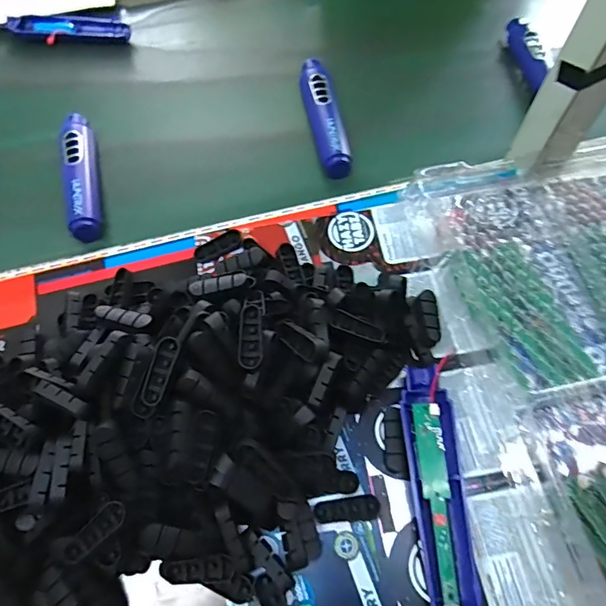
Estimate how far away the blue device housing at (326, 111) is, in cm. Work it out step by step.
Edges: (306, 59), (341, 179)
Actual size ≈ 14.3 cm
Size in the image = √((341 - 306)² + (179 - 59)²) = 125 px
Focal length ≈ 470 px
Depth = focal length · actual size / size in the image = 470 · 14.3 / 125 = 53.8 cm
